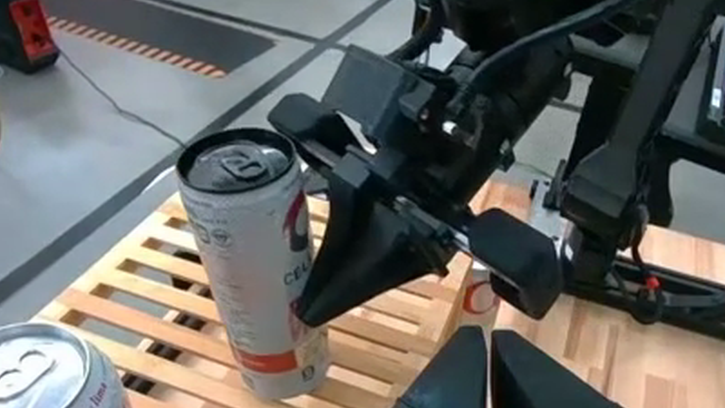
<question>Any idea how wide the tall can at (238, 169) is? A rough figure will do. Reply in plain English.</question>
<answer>Probably around 52 millimeters.</answer>
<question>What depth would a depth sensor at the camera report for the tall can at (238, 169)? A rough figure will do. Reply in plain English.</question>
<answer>I'd say 270 millimeters.</answer>
